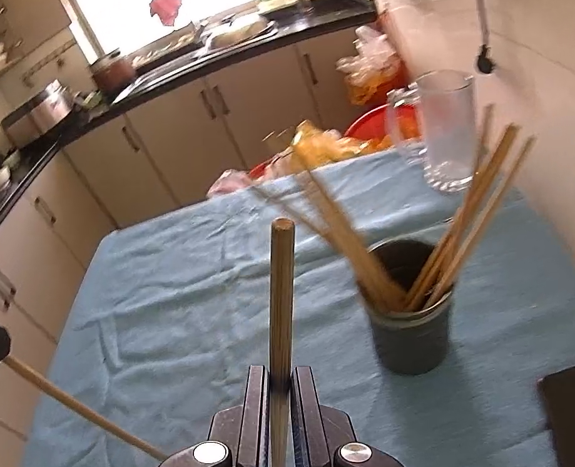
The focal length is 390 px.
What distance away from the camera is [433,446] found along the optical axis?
265 mm

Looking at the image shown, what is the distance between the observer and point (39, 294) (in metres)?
1.161

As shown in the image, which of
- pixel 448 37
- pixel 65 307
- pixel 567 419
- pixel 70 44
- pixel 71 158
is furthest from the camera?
pixel 70 44

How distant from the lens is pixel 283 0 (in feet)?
5.494

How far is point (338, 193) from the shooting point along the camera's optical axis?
567mm

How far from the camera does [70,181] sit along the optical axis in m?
1.513

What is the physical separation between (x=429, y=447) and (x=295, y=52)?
1386 mm

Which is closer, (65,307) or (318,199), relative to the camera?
(318,199)

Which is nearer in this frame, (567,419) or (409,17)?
(567,419)

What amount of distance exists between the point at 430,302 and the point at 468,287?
124 millimetres

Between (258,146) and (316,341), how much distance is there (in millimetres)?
1307

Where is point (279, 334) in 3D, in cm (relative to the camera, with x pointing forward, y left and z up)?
(10.7, 0.2, -2.9)

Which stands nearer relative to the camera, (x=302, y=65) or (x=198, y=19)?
(x=302, y=65)

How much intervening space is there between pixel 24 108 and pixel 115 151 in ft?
1.582

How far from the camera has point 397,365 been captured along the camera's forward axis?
319mm

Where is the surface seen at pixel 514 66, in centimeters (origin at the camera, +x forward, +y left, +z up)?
(52.3, -38.2, 29.3)

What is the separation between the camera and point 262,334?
41.2 cm

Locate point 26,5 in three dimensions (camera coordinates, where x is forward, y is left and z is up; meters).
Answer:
(1.447, 1.371, 1.295)

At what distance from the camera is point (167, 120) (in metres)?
1.484

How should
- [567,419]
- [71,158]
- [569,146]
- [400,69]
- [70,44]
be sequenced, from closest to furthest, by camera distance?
[567,419] → [569,146] → [400,69] → [71,158] → [70,44]

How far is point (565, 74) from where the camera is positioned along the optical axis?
1.283 feet

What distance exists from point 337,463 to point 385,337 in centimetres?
23.6

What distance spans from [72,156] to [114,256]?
1.191 meters
